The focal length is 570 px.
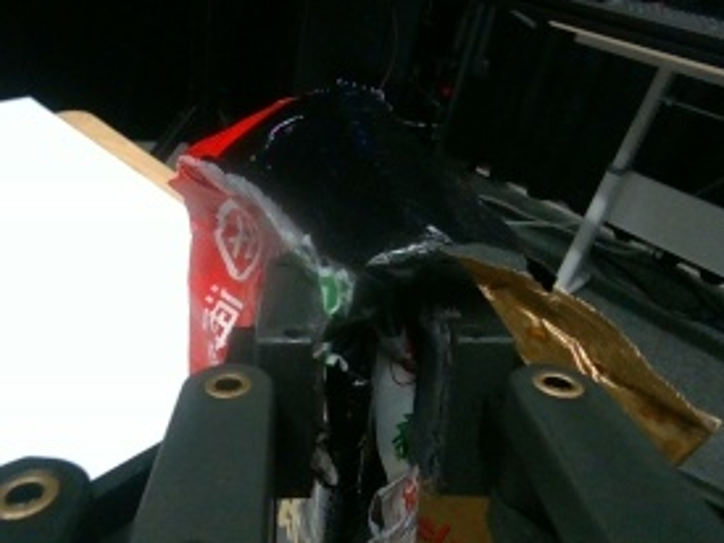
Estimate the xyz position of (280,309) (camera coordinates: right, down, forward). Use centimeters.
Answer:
(-1.2, 0.6, 8.3)

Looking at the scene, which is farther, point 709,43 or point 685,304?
point 685,304

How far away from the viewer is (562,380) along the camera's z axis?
76mm

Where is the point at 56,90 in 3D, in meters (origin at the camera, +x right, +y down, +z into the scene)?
(-0.741, -0.439, 1.312)

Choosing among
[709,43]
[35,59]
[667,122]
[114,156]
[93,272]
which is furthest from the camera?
[667,122]

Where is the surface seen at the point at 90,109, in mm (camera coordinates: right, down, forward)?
(-701, -419, 1407)

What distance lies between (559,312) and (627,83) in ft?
6.438

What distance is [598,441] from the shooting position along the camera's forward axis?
2.52 inches

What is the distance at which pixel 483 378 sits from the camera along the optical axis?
0.079 meters

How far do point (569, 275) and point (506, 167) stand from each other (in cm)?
67.0

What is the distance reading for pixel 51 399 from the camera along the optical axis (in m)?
0.317

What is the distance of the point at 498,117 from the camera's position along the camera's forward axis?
2150 millimetres

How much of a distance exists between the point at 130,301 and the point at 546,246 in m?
1.705

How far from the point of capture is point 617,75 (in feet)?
6.126

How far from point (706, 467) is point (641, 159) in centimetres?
83.1

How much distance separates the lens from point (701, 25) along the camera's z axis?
1182mm

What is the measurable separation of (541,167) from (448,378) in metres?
2.188

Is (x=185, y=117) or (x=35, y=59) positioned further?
(x=185, y=117)

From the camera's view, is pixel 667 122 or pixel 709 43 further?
pixel 667 122

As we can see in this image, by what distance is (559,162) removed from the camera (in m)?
2.090

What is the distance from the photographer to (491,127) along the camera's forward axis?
218.5cm

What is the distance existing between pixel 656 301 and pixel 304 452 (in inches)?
77.71

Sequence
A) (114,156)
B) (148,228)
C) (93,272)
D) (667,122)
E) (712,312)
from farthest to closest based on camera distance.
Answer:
(712,312) > (667,122) > (114,156) > (148,228) > (93,272)
